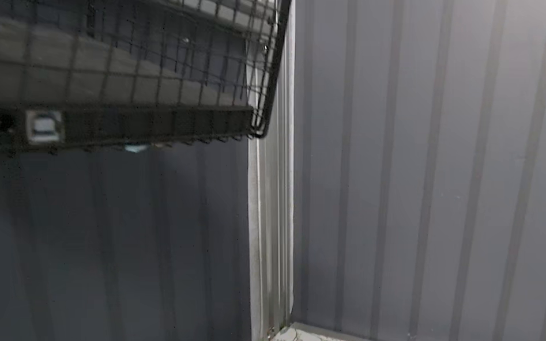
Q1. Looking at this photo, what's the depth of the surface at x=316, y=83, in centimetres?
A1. 51.7cm or so.

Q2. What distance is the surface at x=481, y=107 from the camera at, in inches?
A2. 16.1in or so.

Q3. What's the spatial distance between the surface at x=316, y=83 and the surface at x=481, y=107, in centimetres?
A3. 20.7cm or so.

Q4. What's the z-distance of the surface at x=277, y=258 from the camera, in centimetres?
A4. Estimated at 55.7cm.

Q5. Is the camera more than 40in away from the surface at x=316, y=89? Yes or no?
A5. no

